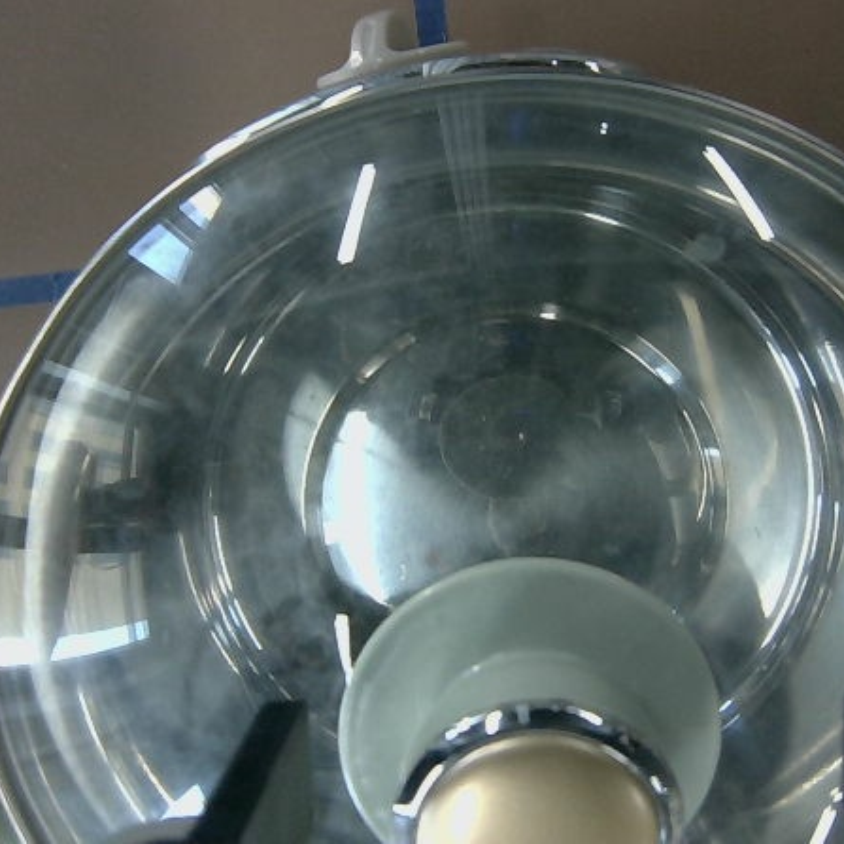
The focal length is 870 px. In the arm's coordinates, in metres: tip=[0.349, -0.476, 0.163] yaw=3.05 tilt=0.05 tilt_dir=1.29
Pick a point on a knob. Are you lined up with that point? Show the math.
Knob: pixel (529, 684)
Going straight down, the gripper lands at: (570, 712)
Offset right in the image ≈ -0.008 m
Offset up in the image ≈ 0.018 m
Image right, in the arm's axes = (cos(yaw), sin(yaw)) = (cos(3.05), sin(3.05)) = (-0.996, 0.091)
Image up, in the arm's axes = (-sin(yaw), cos(yaw)) = (-0.091, -0.996)
Move = offset right · image right + offset up · image up = -0.008 · (-0.996, 0.091) + 0.018 · (-0.091, -0.996) = (0.006, -0.019) m
Target = tip + move = (0.349, -0.476) + (0.006, -0.019) = (0.355, -0.495) m
Length of the move = √(0.006² + (-0.019)²) = 0.01992 m
Lined up (within 0.02 m)? 0.01992 < 0.02, so yes
